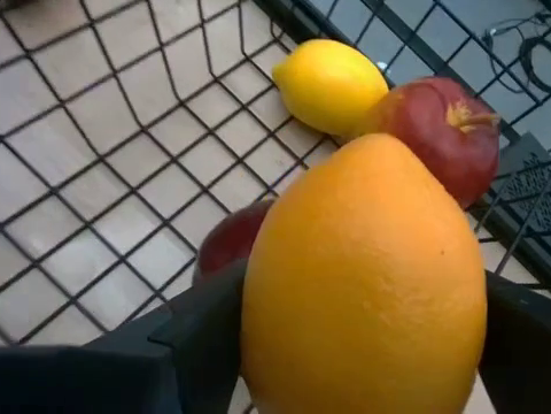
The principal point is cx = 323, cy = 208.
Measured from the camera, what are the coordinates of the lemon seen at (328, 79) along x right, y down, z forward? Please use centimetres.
0.2, -7.3, 20.9

